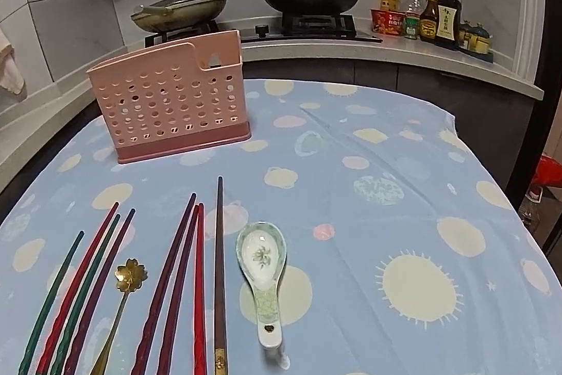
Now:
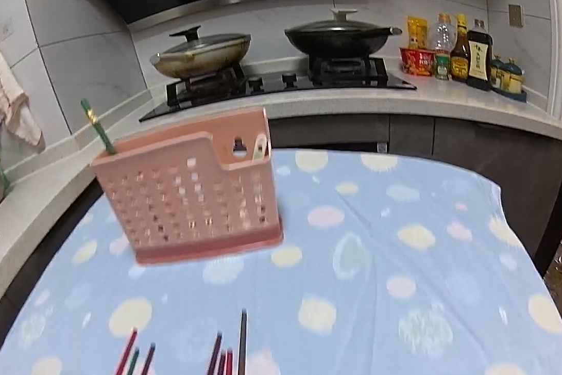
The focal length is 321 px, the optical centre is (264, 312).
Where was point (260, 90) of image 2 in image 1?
hidden
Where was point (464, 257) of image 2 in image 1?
[414, 150]
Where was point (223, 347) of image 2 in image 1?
[197, 201]
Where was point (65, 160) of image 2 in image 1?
[46, 106]
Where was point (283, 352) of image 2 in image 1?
[251, 201]
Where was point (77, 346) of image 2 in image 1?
[60, 226]
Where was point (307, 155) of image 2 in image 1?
[274, 83]
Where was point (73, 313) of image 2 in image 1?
[58, 205]
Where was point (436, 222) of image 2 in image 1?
[389, 128]
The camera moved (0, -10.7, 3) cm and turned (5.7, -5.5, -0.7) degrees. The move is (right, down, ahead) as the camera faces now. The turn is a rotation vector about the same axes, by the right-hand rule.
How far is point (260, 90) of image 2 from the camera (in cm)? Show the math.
In image 1: hidden, so can't triangulate
Depth ≈ 70.1 cm
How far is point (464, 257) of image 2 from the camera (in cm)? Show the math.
In image 1: (414, 150)
Lens distortion: too large to triangulate
Depth ≈ 30.1 cm
